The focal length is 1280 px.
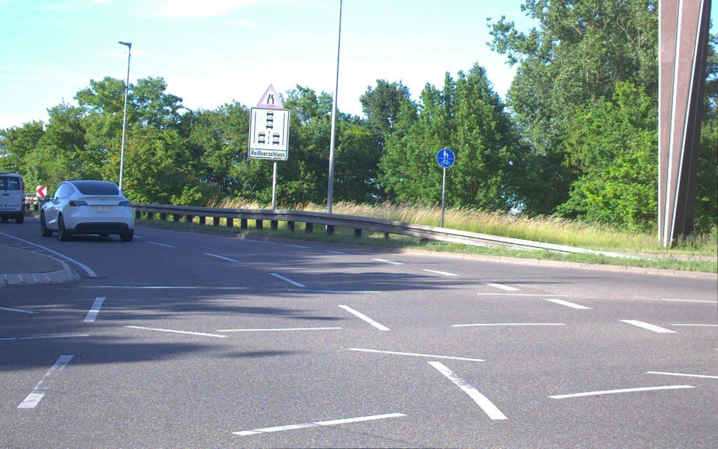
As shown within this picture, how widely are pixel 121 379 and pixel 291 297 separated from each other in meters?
8.26

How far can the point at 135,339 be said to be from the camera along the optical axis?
13.5 meters

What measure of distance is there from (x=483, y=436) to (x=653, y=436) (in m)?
1.18

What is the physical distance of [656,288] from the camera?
23110 millimetres

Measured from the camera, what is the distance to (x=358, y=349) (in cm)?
1321

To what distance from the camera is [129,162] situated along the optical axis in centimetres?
7159

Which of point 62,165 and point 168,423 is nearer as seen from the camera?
point 168,423

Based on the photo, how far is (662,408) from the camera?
984cm

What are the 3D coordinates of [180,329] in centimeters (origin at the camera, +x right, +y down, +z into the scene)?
(-200, 124, 1455)

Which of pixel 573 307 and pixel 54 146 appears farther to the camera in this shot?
pixel 54 146

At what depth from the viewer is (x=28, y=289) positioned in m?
18.9

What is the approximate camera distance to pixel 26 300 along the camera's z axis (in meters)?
17.1

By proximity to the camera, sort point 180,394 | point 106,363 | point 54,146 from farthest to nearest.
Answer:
point 54,146 → point 106,363 → point 180,394

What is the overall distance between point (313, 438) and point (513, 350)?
18.2 feet

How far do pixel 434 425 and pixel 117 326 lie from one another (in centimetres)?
663

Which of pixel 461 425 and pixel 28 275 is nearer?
pixel 461 425

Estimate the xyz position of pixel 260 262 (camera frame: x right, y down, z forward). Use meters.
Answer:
(-2.01, 0.88, 26.68)

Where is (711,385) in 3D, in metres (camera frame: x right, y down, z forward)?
(3.08, 1.43, 11.10)

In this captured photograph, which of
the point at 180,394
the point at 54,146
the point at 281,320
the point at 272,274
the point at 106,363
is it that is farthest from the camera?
the point at 54,146

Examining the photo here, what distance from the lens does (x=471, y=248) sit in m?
29.8

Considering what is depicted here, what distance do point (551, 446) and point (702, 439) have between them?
43.1 inches

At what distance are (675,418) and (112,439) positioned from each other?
13.5 ft

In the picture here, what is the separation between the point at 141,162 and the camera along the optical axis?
7145 centimetres
